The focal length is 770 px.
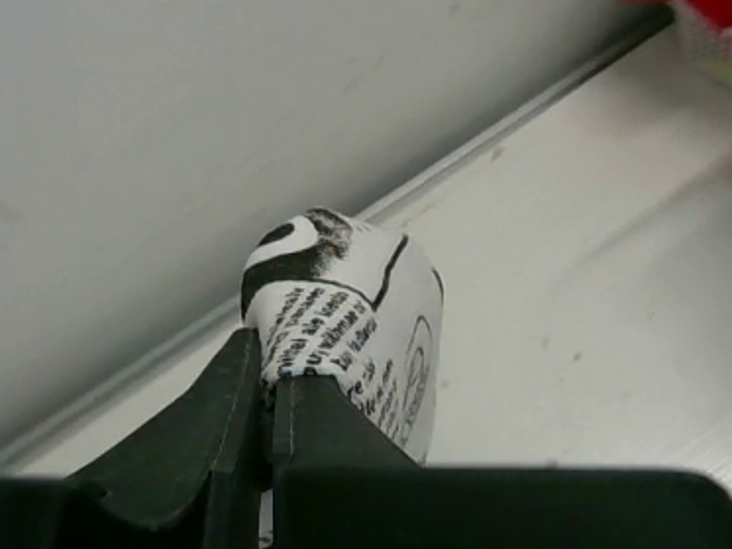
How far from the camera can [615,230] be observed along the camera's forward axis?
67.5 cm

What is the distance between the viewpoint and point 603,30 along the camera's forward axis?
2.591 feet

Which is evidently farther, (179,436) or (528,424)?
(528,424)

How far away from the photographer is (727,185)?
68.1 cm

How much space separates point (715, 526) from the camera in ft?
0.117

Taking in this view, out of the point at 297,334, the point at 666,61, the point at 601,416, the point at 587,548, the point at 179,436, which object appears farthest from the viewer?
the point at 666,61

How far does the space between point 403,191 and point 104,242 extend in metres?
0.290

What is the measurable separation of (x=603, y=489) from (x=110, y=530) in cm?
2.5

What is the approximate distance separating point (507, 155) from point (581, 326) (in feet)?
0.615

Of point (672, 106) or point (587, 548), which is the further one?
point (672, 106)

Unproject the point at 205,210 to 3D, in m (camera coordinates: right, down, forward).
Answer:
(-0.135, -0.054, 0.628)

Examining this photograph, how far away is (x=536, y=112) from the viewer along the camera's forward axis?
76.5 cm

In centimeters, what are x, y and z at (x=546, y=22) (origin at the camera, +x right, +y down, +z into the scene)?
(16.9, -23.9, 72.8)

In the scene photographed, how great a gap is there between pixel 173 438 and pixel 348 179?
2.078ft

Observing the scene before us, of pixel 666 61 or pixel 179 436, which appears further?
pixel 666 61

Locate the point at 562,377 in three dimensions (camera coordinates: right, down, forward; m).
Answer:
(0.154, 0.081, 0.617)

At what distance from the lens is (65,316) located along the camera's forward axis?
0.618 m

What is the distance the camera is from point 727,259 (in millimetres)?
646

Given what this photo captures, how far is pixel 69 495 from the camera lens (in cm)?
3.5

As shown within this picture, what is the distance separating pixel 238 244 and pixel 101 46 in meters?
0.256

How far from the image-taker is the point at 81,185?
533mm

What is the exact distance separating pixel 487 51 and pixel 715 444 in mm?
381

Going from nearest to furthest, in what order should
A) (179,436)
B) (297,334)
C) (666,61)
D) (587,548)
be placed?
(587,548) < (179,436) < (297,334) < (666,61)
